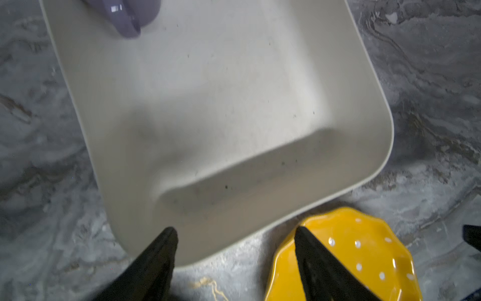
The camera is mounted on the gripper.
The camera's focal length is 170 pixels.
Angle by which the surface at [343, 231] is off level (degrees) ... 9 degrees
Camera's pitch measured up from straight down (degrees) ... 9 degrees
